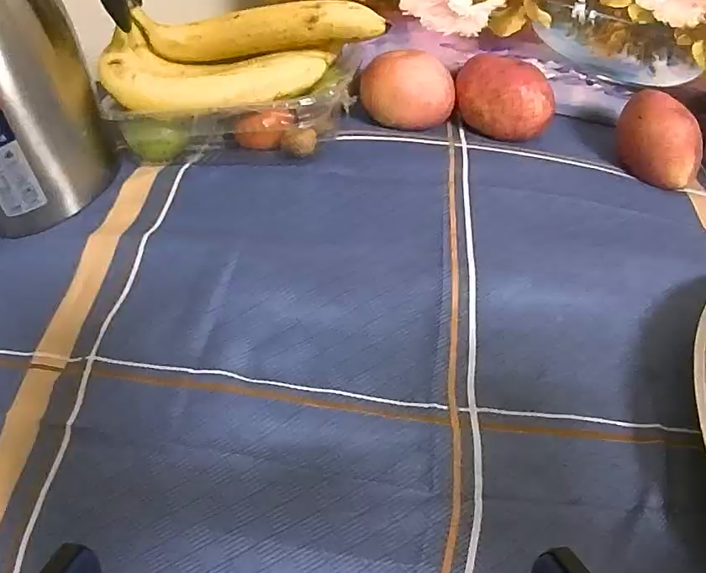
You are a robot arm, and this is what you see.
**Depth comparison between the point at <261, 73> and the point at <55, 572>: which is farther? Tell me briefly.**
Probably the point at <261, 73>.

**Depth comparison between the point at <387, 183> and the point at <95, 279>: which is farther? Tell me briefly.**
Probably the point at <387, 183>.

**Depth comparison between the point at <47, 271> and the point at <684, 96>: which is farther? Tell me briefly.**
Probably the point at <684, 96>.

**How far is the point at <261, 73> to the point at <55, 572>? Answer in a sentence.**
I get 0.329 m.

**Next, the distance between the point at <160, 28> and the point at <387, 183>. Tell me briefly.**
Approximately 0.213 m.

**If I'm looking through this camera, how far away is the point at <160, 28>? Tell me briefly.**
About 0.344 m.

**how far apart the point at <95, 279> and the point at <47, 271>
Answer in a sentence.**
That's roughly 0.045 m.

